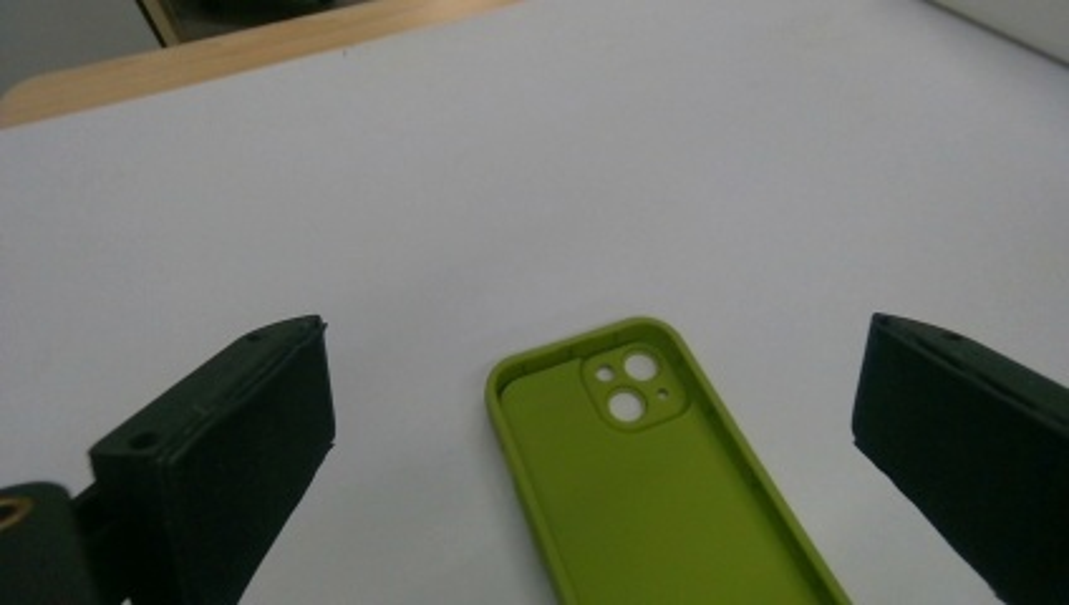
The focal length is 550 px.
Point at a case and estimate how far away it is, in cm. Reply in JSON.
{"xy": [656, 492], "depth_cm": 17.9}
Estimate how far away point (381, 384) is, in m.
0.20
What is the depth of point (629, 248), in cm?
24.6
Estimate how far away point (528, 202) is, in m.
0.26
